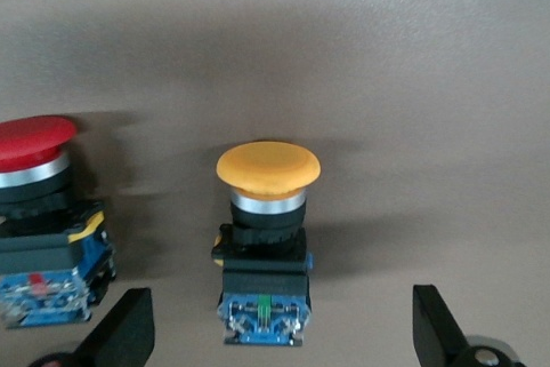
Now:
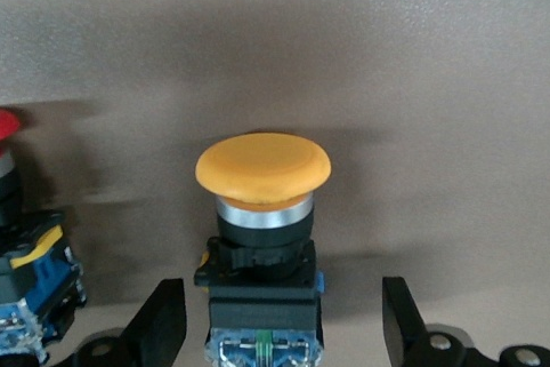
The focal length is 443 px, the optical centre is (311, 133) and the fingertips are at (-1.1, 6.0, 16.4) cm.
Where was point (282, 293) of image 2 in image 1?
[280, 266]
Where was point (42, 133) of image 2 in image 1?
[90, 137]
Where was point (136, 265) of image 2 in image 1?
[158, 247]
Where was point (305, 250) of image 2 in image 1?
[298, 235]
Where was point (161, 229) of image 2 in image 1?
[181, 217]
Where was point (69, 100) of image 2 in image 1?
[112, 111]
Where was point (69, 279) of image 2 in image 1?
[104, 257]
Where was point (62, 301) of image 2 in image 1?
[98, 274]
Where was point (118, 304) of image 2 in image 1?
[140, 279]
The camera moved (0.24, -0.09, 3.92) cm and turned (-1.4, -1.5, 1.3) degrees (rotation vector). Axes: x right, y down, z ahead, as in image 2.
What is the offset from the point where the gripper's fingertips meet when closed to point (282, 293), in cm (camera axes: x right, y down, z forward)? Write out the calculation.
In image 1: (280, 266)
Lens distortion: small
With the camera's turn undone = (280, 266) rotated by (1.4, 1.5, -1.3) degrees = (295, 255)
Disparity in y = 255 − 293 = -38 px
Pixels from centre = 255 − 133 = 122 px
Depth = (focal length × move down − pixels from centre × move ahead) ÷ disparity = (443 × (-0.09) − 122 × 3.92) ÷ (-38) = (-39.87 − 478.24) ÷ (-38) = -518.11 ÷ (-38) = 13.6 cm
Right of the camera = (x − centre x) × depth ÷ focal length = (282 − 311) × 13.6 ÷ 443 = -0.9 cm
Down from the camera = (y − centre y) × depth ÷ focal length = (293 − 133) × 13.6 ÷ 443 = 4.9 cm
From the fingertips = (right, down, depth) − fingertips = (-0.9, 4.9, 13.6) − (-1.1, 6.0, 16.4) = (0.2, -1.1, -2.8) cm
Would closing now pinch that exact spot? maybe
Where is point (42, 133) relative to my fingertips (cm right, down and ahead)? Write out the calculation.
In image 1: (90, 137)
Lens distortion: small
With the camera's turn undone = (90, 137) rotated by (1.4, 1.5, -1.3) degrees = (104, 131)
Disparity in x = 104 − 42 = 62 px
Pixels from centre = 104 − 311 = -207 px
Depth = (focal length × move right − pixels from centre × move ahead) ÷ disparity = (443 × 0.24 − (-207) × 3.92) ÷ 62 = (106.32 − (-811.44)) ÷ 62 = 917.76 ÷ 62 = 14.8 cm
Right of the camera = (x − centre x) × depth ÷ focal length = (42 − 311) × 14.8 ÷ 443 = -9.0 cm
Down from the camera = (y − centre y) × depth ÷ focal length = (133 − 133) × 14.8 ÷ 443 = 0.0 cm
From the fingertips = (right, down, depth) − fingertips = (-9.0, 0.0, 14.8) − (-1.1, 6.0, 16.4) = (-7.9, -6.0, -1.6) cm
Would closing now pinch that exact spot? no
